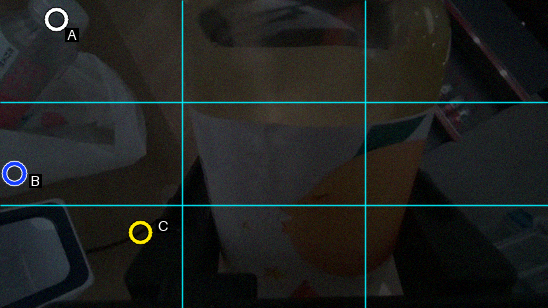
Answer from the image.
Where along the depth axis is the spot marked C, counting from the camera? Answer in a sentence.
In this image, the depth of the spot marked C is roughly 374 mm.
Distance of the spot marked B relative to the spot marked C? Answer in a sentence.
In the real scene, the spot marked C and the spot marked B are separated by 153 mm, point to point.
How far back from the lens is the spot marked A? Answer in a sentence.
In camera coordinates, the spot marked A has a depth of 250 mm.
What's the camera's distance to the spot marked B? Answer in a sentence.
In camera coordinates, the spot marked B has a depth of 272 mm.
